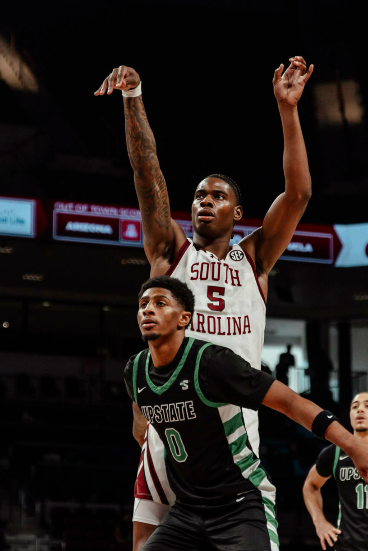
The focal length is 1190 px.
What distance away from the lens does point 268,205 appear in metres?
27.0

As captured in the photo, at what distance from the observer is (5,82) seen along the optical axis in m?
28.7

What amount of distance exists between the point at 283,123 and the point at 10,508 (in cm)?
1918

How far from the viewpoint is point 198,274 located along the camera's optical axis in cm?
589

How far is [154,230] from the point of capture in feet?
19.6

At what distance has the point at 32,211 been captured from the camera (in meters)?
24.4

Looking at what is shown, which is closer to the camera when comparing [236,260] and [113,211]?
[236,260]

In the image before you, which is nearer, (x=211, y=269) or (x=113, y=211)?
(x=211, y=269)

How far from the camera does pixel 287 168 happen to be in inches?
236

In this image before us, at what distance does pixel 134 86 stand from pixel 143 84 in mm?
22330

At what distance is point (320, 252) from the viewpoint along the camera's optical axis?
26441 millimetres

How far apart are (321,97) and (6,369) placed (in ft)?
34.1

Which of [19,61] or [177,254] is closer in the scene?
[177,254]

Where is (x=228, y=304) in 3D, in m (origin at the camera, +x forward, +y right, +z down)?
(5.86, 0.22, 0.14)

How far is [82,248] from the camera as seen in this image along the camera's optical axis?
25.7m

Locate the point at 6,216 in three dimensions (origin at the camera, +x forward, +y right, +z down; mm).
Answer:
(24167, -3590, -1182)

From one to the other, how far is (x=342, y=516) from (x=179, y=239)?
9.80 feet

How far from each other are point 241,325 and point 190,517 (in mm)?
1078

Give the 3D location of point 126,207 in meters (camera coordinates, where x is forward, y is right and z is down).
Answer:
(25.26, -1.21, -1.44)

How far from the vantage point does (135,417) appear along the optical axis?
21.1 feet

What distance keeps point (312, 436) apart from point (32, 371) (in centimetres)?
728
